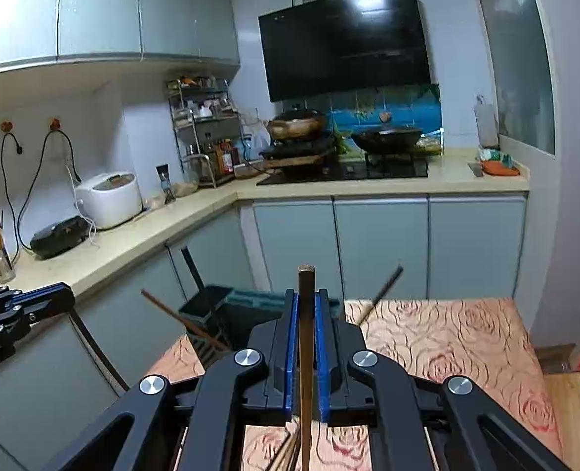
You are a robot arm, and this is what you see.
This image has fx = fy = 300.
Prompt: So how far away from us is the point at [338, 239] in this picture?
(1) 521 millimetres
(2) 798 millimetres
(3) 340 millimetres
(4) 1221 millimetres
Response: 4

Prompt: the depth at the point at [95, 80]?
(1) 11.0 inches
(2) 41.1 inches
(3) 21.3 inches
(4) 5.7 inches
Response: 2

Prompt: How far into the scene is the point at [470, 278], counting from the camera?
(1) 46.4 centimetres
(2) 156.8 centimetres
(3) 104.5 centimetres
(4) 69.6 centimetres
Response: 3

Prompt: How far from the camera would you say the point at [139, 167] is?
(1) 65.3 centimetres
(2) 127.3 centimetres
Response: 2

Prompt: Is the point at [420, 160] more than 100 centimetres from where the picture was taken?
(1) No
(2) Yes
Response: 2

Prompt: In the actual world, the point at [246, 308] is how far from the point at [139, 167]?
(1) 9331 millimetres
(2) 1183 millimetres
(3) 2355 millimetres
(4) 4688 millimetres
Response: 2

